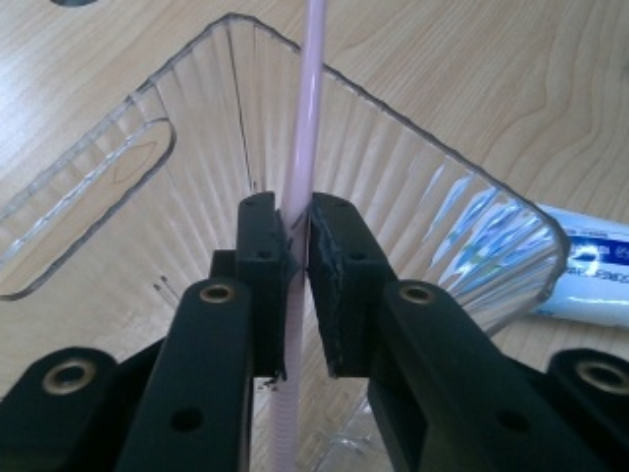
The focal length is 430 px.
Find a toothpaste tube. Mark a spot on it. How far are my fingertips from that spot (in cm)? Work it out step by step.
Where the fingertips would meet: at (303, 243), depth ≈ 11.2 cm
Toothpaste tube: at (620, 282), depth ≈ 16.2 cm
Forward = object depth - fingertip depth = 16.2 - 11.2 = 5.0 cm
Right of the fingertips ≈ 12.6 cm
Down from the fingertips ≈ 1.6 cm
Straight-line distance = √(forward² + right² + down²) = √(5.0² + 12.6² + 1.6²) = 13.6 cm
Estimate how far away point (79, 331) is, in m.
0.19
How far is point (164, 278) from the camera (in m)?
0.20
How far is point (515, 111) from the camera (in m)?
0.23
